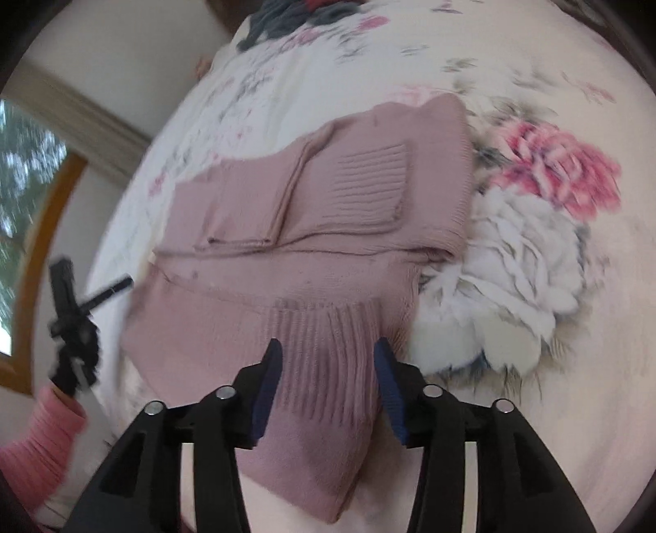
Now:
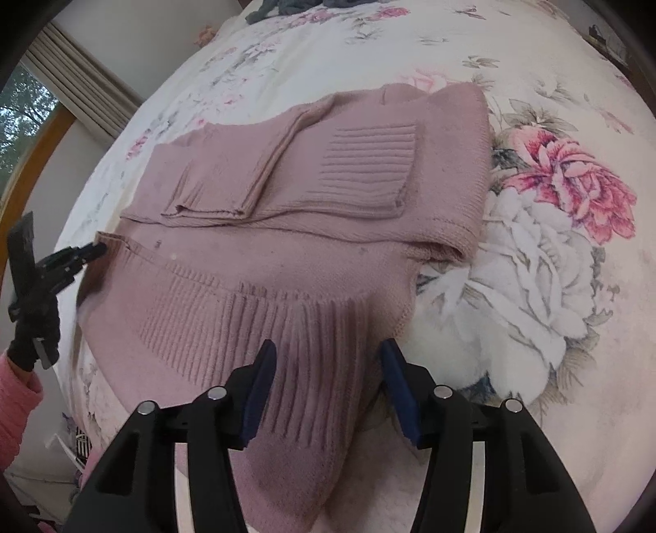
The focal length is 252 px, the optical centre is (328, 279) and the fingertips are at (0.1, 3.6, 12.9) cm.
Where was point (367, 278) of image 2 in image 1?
[377, 283]
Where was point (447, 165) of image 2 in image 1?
[435, 177]
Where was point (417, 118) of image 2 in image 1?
[405, 137]
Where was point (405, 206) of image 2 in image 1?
[402, 218]
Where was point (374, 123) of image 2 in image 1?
[370, 146]
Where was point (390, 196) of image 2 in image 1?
[388, 212]
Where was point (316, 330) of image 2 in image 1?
[339, 330]
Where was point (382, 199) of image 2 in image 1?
[383, 216]
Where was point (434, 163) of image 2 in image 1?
[423, 176]
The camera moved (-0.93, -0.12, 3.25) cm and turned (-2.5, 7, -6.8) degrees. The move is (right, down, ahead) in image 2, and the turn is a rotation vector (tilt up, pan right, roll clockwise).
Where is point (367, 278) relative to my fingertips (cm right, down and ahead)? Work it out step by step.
In image 1: (377, 283)
Lens distortion: small
Corrected for the turn = (377, 283) rotated by (2.5, -7, 6.8) degrees = (346, 276)
Disparity in x = 346 - 367 = -21 px
Pixels from centre = 346 - 328 = 18 px
Depth = (focal length · move right - pixels from centre · move ahead) / disparity = (252 · (-0.93) - 18 · 3.25) / (-21) = (-234.36 - 58.5) / (-21) = -292.86 / (-21) = 13.9 cm
Right of the camera = (x - centre x) · depth / focal length = (367 - 328) · 13.9 / 252 = 2.2 cm
Down from the camera = (y - centre y) · depth / focal length = (278 - 279) · 13.9 / 252 = -0.1 cm
From the fingertips = (right, down, depth) - fingertips = (2.2, -0.1, 13.9) - (0.1, 3.6, 12.9) = (2.1, -3.7, 1.0) cm
Between the fingers? no
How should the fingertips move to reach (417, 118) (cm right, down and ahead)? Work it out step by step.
In image 1: (405, 137)
Lens distortion: too large to triangulate
Estimated depth ≈ 15.9 cm
Right of the camera ≈ 6.9 cm
Down from the camera ≈ -12.6 cm
From the fingertips = (right, down, depth) - fingertips = (6.9, -12.6, 15.9) - (0.1, 3.6, 12.9) = (6.8, -16.2, 3.0) cm
Between the fingers? no
